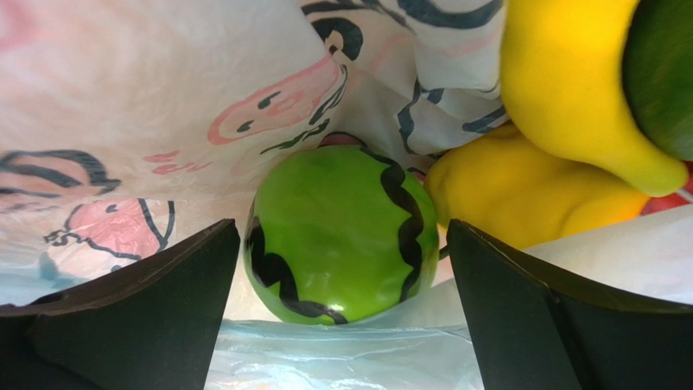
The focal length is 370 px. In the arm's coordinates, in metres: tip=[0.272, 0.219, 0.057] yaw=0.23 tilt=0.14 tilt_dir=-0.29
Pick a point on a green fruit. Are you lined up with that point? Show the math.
Green fruit: at (340, 256)
Spot straight below the gripper: (344, 223)
Gap right in the image: about -0.004 m
Gap up in the image: about 0.015 m (as if seen from straight overhead; perspective puts the point's pixel below the landing spot)
Image right, in the arm's axes = (cos(yaw), sin(yaw)) = (cos(0.23), sin(0.23)) = (0.974, 0.228)
Image up, in the arm's axes = (-sin(yaw), cos(yaw)) = (-0.228, 0.974)
Move = gap right * image right + gap up * image up = -0.004 * (0.974, 0.228) + 0.015 * (-0.228, 0.974) = (-0.007, 0.014) m
Target = tip + move = (0.272, 0.219) + (-0.007, 0.014) = (0.265, 0.233) m
Length of the move = sqrt((-0.007)^2 + 0.014^2) = 0.016 m
Lined up (within 0.02 m)? 0.016 < 0.02, so yes
